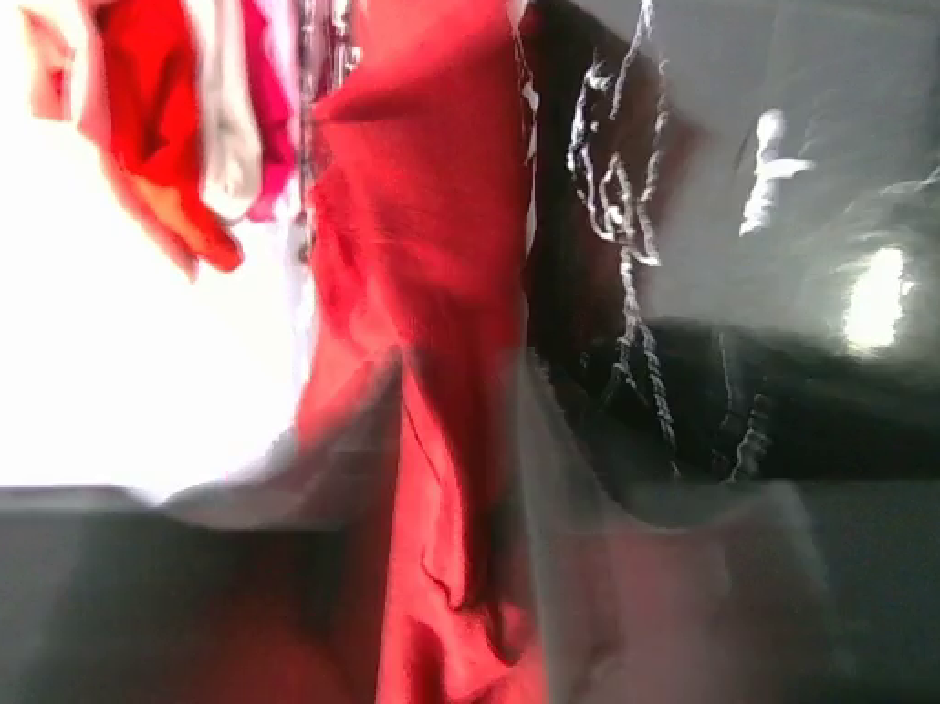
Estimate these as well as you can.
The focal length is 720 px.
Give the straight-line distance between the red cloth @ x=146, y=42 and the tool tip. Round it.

31 cm

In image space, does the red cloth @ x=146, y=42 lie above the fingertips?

yes

